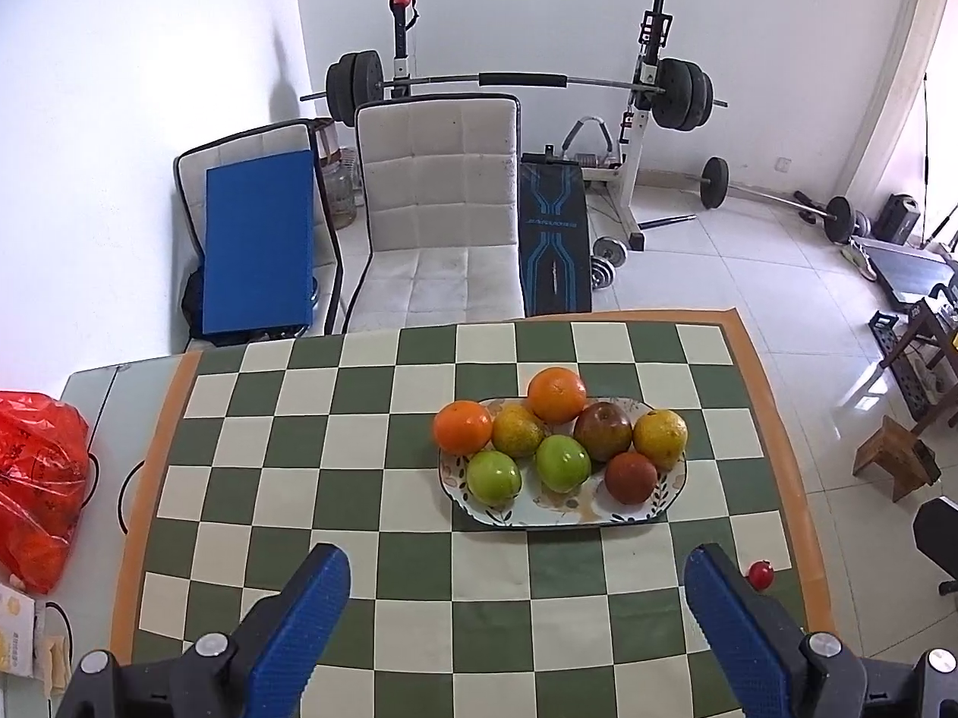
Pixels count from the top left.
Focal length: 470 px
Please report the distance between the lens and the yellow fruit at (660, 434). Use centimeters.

47.0 cm

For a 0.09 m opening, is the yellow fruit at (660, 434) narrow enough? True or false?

true

